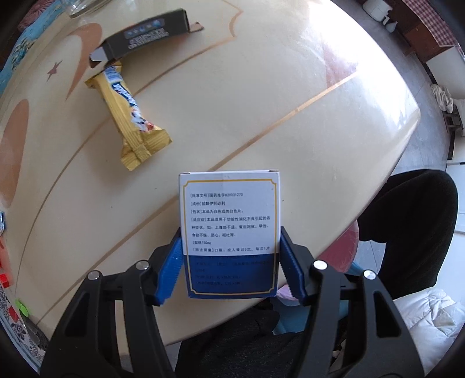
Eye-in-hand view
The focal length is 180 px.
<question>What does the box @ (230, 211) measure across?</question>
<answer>About 59 millimetres across.</answer>
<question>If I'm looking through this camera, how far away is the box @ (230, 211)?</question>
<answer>Somewhere near 102 millimetres.</answer>
